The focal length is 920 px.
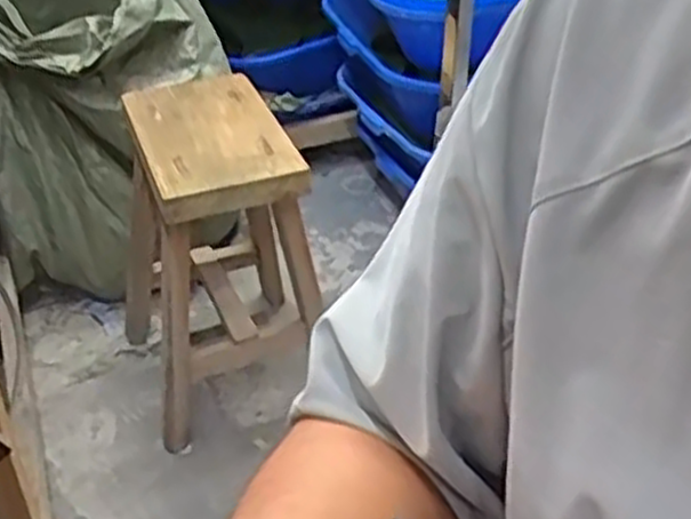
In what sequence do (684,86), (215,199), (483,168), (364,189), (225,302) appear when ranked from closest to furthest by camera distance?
(684,86), (483,168), (215,199), (225,302), (364,189)

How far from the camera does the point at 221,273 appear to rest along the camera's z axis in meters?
1.523

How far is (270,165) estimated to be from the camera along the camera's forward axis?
1.187 meters

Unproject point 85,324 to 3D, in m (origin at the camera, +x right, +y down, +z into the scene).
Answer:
(-0.458, 0.113, 1.603)

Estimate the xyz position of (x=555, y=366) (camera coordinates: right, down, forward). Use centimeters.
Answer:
(6.4, 3.2, 27.9)

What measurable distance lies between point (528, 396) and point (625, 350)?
39 millimetres

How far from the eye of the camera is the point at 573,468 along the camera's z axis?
0.271 m

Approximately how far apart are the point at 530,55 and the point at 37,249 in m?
1.397

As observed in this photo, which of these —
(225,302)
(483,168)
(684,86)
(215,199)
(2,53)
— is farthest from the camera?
(225,302)

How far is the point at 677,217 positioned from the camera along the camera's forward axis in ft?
0.806

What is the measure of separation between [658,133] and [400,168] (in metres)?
1.453

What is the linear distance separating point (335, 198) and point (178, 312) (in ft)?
2.246

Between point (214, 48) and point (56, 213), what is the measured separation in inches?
15.29

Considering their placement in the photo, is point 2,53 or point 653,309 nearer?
point 653,309

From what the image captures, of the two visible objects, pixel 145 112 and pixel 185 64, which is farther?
pixel 185 64

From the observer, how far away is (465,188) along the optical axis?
0.993 feet

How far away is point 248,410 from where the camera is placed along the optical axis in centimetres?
143.9

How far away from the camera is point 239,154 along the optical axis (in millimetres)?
1191

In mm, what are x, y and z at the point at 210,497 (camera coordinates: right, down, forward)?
(-189, 334, 1283)

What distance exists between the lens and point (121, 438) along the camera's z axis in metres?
1.400

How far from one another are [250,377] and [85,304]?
368 millimetres

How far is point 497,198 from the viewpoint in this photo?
29.8cm

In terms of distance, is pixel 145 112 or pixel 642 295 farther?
pixel 145 112
